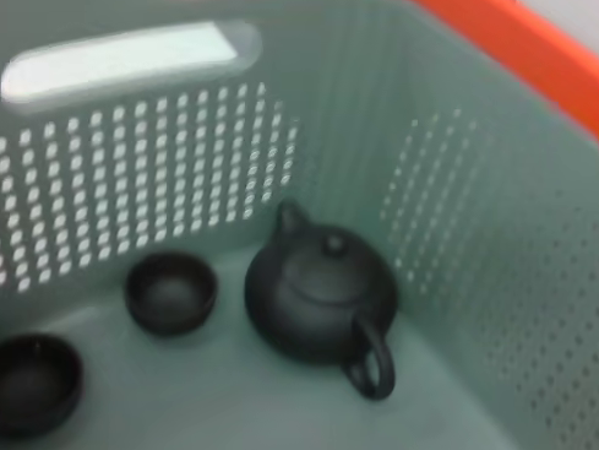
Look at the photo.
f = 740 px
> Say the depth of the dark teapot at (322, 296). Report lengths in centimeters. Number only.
36.9
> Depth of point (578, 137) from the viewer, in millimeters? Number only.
287
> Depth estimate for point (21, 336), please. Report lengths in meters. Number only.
0.364
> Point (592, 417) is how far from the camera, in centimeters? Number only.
32.4
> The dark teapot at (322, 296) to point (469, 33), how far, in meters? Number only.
0.143
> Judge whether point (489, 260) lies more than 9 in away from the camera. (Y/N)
Y
